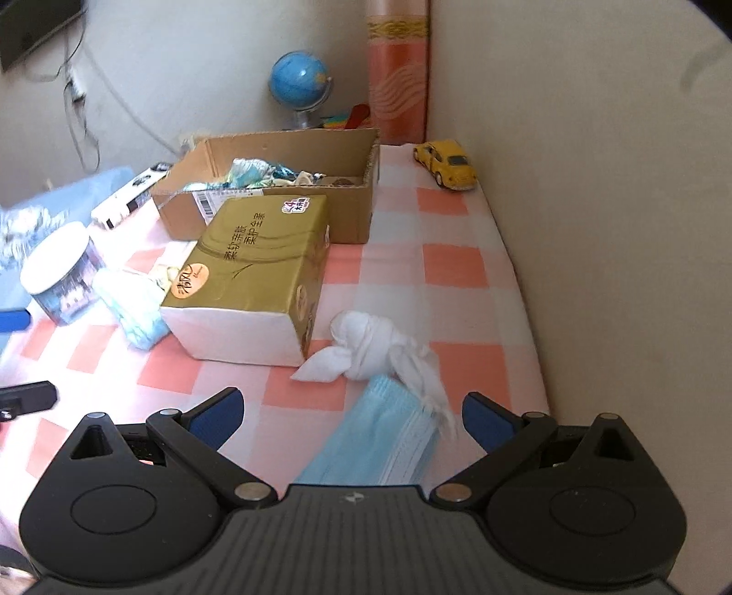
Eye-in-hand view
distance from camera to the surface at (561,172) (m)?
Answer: 0.196 metres
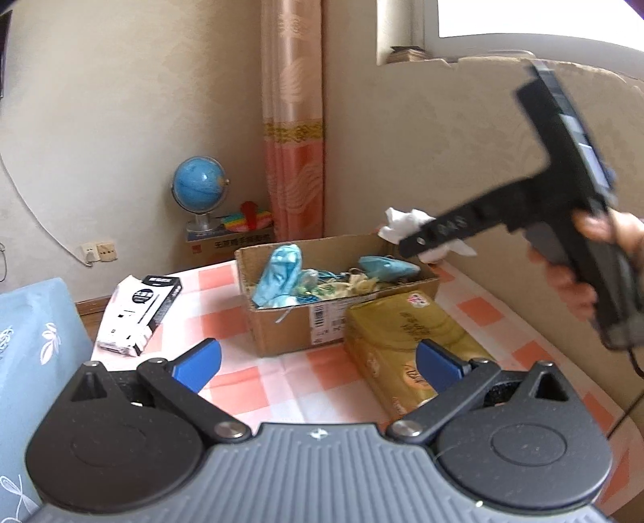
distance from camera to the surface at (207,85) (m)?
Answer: 0.971 metres
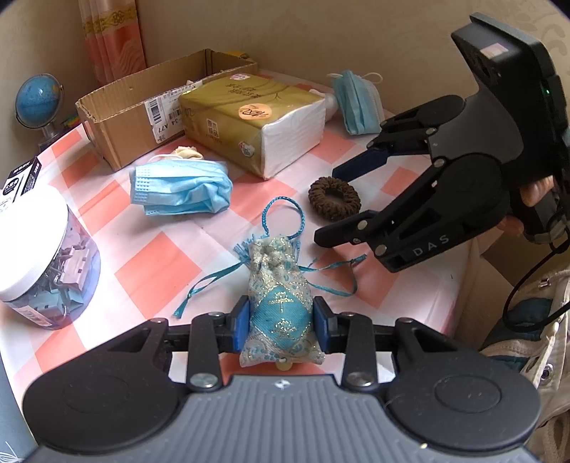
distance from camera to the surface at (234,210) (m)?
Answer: 0.223 metres
